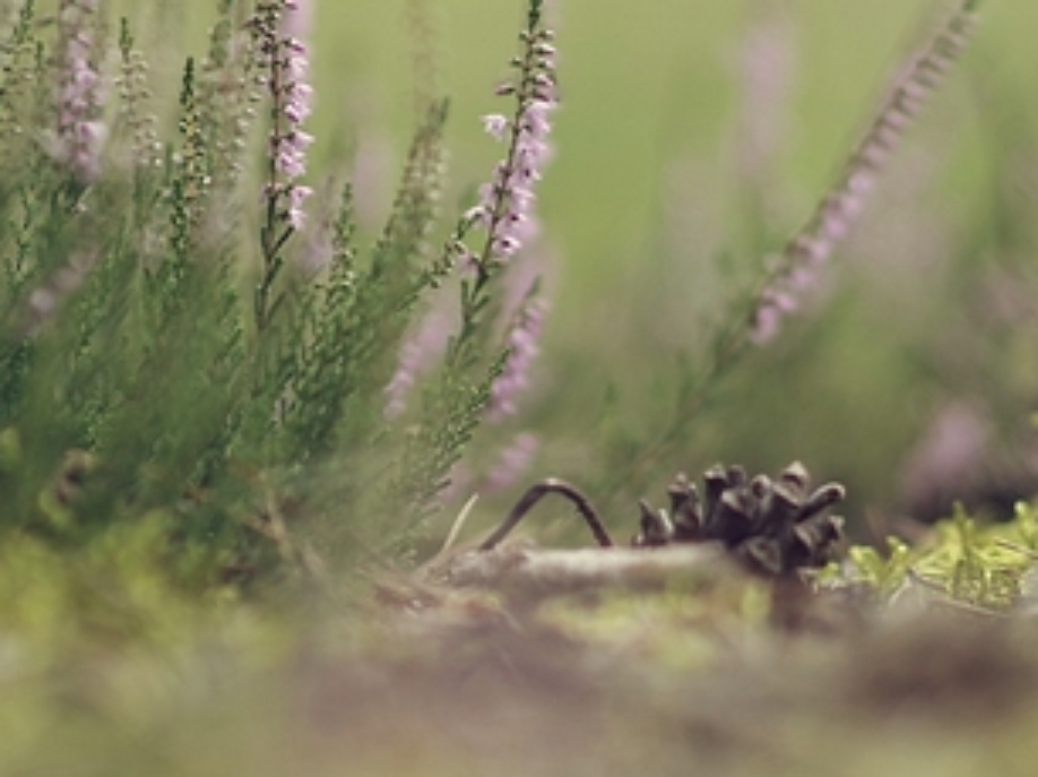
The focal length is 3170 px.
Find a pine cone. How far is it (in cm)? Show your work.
Pixel: (751, 517)
Endpoints: (639, 510), (842, 524)
Size in pixels = sqrt((842 - 639)^2 + (524 - 510)^2) = 203 px
True size: about 4.1 cm
Distance = focal length * true size / size in pixels = 3170 * 4.1 / 203 = 64.0 cm
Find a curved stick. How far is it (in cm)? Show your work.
Pixel: (541, 493)
Endpoints: (486, 537), (591, 507)
Size in pixels = sqrt((591 - 486)^2 + (537 - 507)^2) = 109 px
True size: about 2.2 cm
Distance = focal length * true size / size in pixels = 3170 * 2.2 / 109 = 64.0 cm
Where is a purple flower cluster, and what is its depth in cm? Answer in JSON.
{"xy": [856, 178], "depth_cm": 75.2}
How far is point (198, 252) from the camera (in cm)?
64.5
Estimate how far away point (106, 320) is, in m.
0.629
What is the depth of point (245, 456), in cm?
61.7
